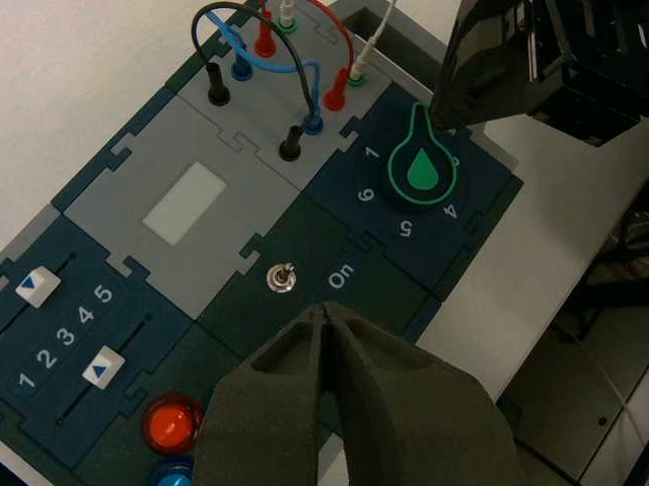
Q: How far is point x=190, y=297 to the knob @ x=424, y=168? (Unit: inches) Tell me briefly.
A: distance from point x=190, y=297 to the knob @ x=424, y=168 is roughly 6.3 inches
Q: So how far away from us is the knob @ x=424, y=168 in this picture? (Unit: inches) Tell me briefly.
A: The scene depth at the knob @ x=424, y=168 is 10.6 inches.
Q: Please determine how far apart point x=280, y=86 and point x=168, y=138 are. (Unit: inches) Tell me briefly.
A: The estimated distance from point x=168, y=138 to point x=280, y=86 is 3.1 inches.
Q: What is the distance between the camera and point x=373, y=363? (Unit: inches) Tell me briefly.
A: From the lens, point x=373, y=363 is about 3.6 inches away.
